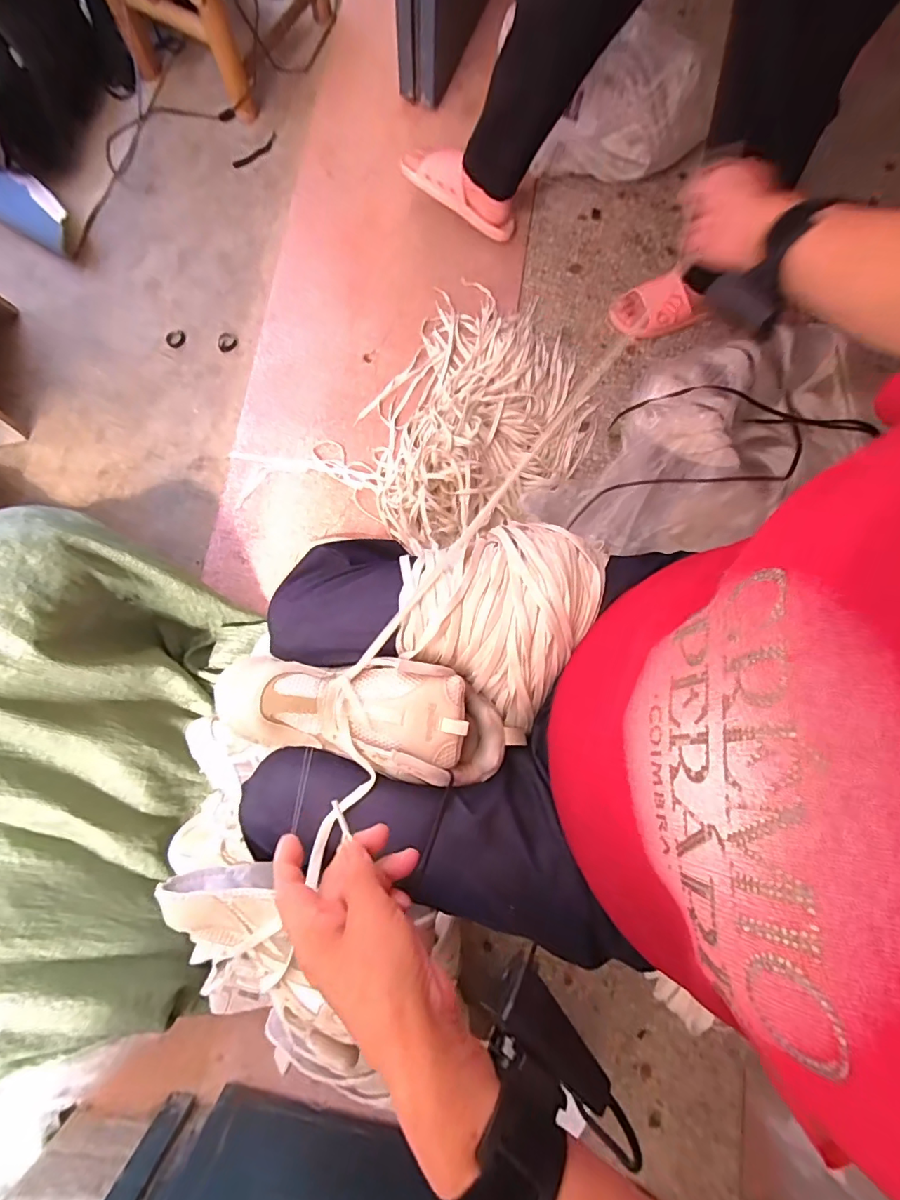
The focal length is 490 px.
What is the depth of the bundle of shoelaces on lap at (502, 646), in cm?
42.6
